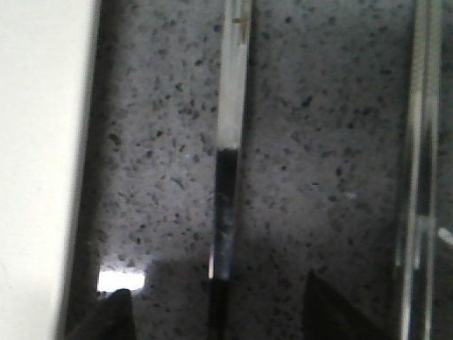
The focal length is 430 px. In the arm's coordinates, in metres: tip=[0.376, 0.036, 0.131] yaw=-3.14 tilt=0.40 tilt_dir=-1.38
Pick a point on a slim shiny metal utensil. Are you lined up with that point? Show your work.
Slim shiny metal utensil: pixel (415, 249)
Spot straight below the gripper: (226, 303)
Offset right in the image: about 0.057 m
Offset up in the image: about 0.016 m
Image right, in the arm's axes = (cos(yaw), sin(yaw)) = (cos(-3.14), sin(-3.14)) = (-1.000, -0.002)
Image up, in the arm's axes = (-sin(yaw), cos(yaw)) = (0.002, -1.000)
Move = offset right * image right + offset up * image up = 0.057 * (-1.000, -0.002) + 0.016 * (0.002, -1.000) = (-0.057, -0.016) m
New position = tip + move = (0.376, 0.036) + (-0.057, -0.016) = (0.319, 0.020) m
Distance to move = sqrt((-0.057)^2 + (-0.016)^2) = 0.059 m
Lined up (within 0.02 m)? 0.059 >= 0.02, so no
